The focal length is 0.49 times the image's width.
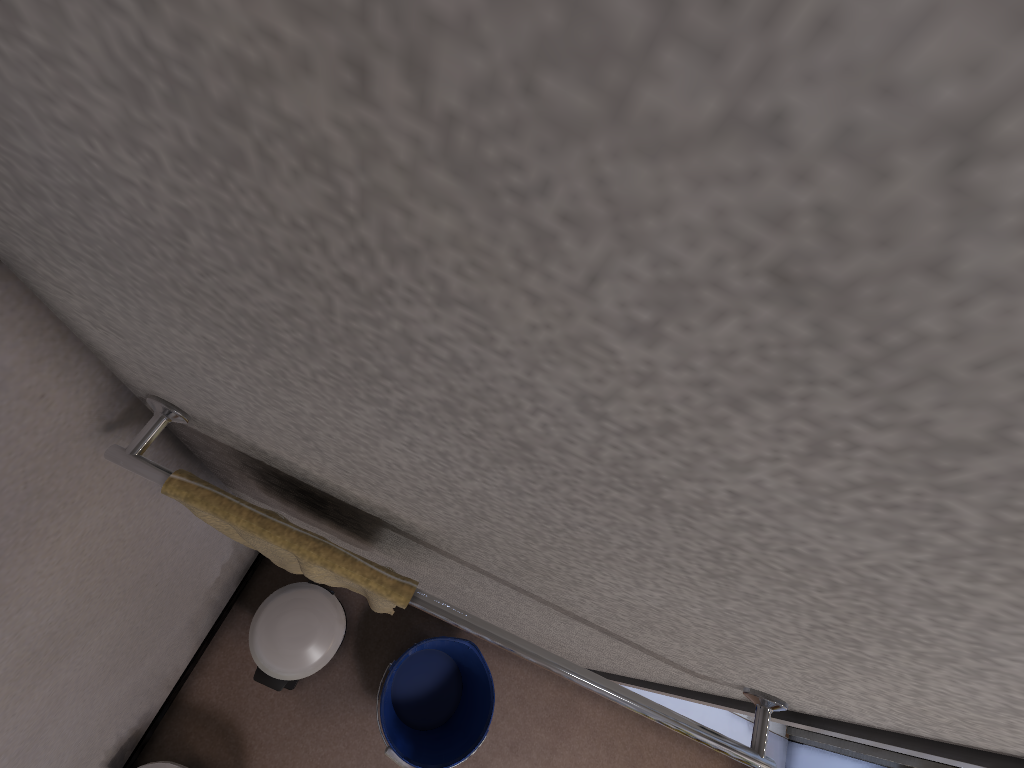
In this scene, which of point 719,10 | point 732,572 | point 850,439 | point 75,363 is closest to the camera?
point 719,10

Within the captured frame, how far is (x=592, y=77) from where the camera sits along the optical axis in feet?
0.359

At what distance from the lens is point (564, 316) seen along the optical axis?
7.01 inches

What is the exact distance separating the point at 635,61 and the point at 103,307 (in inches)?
16.25

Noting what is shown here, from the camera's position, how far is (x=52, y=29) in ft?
0.525

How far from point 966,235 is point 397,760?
58.08 inches

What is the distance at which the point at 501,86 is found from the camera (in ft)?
0.390

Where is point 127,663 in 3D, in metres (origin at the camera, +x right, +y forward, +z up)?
(-0.701, 0.956, -0.510)

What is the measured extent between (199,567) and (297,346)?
1.020 metres

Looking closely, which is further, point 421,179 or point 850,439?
point 850,439

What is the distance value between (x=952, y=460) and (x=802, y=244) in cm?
9.7

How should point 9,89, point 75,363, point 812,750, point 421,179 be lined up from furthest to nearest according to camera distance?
point 812,750 > point 75,363 > point 9,89 > point 421,179

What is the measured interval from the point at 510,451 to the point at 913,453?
18.4 cm

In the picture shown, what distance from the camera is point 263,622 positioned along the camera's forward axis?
3.958 ft

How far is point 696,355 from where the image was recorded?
16.8 cm

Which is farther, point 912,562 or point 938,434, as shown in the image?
point 912,562

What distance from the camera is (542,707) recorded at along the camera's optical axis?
1.558 meters

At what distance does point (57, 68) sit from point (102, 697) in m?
1.146

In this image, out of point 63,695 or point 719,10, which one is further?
point 63,695

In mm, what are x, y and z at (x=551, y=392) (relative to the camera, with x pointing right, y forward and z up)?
(17, 224, -4)

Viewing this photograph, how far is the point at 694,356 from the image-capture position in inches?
6.65

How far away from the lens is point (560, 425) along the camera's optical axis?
0.807 feet

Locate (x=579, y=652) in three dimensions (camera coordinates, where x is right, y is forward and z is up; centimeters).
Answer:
(12.7, 98.7, -50.6)
